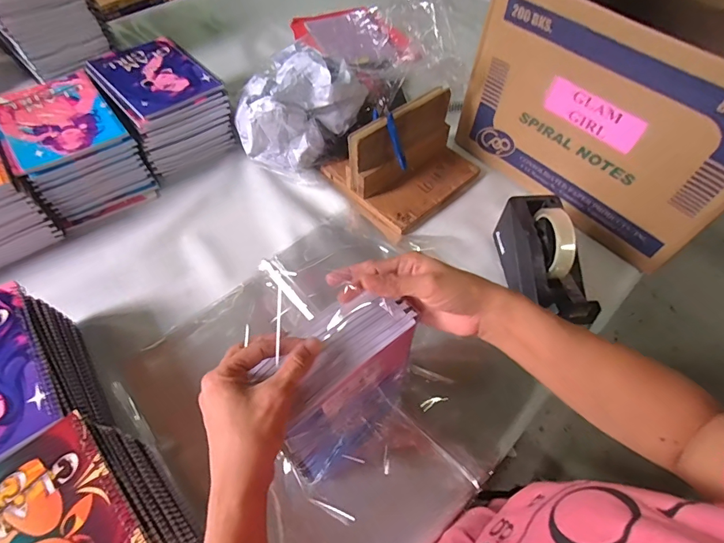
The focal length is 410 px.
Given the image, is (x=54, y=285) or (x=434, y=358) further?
(x=54, y=285)

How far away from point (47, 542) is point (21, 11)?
2.697 feet

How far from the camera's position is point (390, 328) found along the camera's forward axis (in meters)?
0.36

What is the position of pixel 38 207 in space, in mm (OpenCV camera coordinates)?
(-469, -93, 591)

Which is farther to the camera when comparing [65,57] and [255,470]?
[65,57]

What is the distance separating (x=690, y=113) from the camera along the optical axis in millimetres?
472

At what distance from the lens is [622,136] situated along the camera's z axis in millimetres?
547

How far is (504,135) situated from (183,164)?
561 millimetres

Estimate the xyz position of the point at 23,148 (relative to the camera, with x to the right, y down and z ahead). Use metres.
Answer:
(-0.484, -0.176, 0.583)

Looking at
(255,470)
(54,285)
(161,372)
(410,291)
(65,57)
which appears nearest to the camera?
(255,470)

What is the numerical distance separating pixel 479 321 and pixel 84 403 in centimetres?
43.2

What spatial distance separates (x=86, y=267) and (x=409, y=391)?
0.51m

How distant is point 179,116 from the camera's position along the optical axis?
664 millimetres

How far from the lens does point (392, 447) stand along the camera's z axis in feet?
1.64

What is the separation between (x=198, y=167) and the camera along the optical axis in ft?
2.43

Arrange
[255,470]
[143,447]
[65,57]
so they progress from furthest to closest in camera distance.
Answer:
[65,57] > [143,447] > [255,470]

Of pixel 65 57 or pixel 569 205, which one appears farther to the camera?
pixel 65 57

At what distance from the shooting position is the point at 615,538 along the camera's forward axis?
0.22m

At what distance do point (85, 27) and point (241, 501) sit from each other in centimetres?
90.8

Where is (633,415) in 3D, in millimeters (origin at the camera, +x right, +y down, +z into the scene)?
(218, 116, 327)

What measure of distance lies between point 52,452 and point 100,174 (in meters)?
0.42

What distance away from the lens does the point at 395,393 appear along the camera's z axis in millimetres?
525

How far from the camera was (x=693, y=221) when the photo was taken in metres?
0.53
